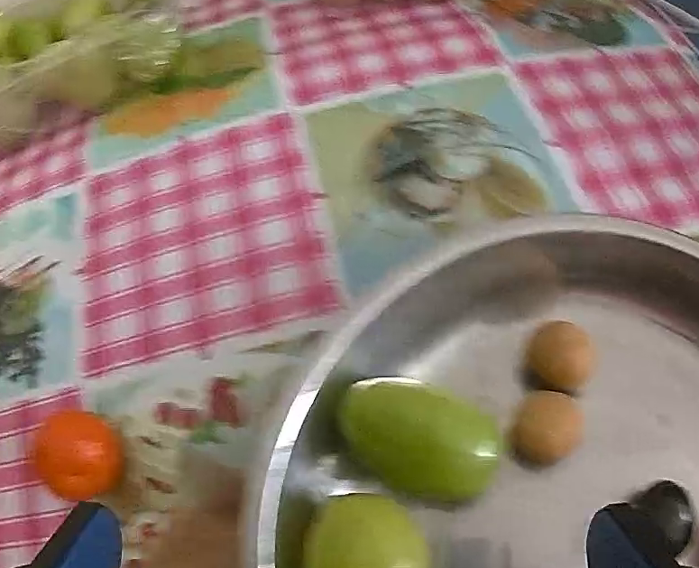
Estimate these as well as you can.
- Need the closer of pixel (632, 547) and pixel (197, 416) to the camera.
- Pixel (632, 547)
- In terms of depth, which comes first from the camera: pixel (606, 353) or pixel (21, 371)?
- Pixel (606, 353)
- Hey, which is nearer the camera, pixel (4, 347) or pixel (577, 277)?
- Pixel (577, 277)
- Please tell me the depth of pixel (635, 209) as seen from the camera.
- 23.3 centimetres
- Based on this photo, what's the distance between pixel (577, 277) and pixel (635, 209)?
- 6.3 centimetres
